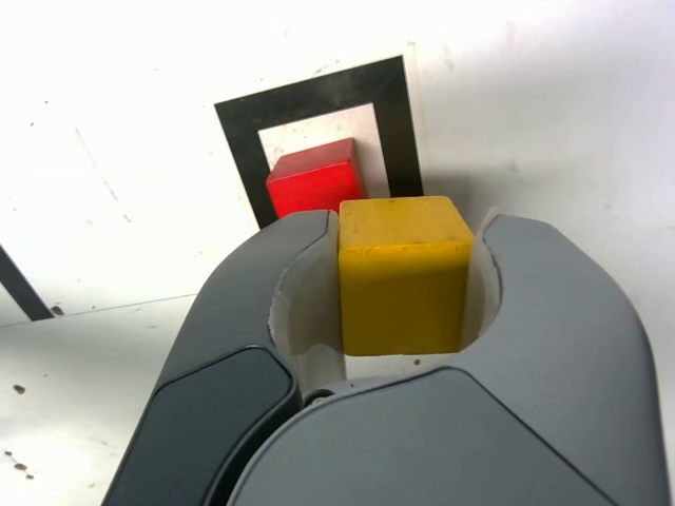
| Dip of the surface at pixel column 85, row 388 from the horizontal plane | 0° |
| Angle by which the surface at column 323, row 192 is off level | 2° |
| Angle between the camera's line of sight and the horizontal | 60° |
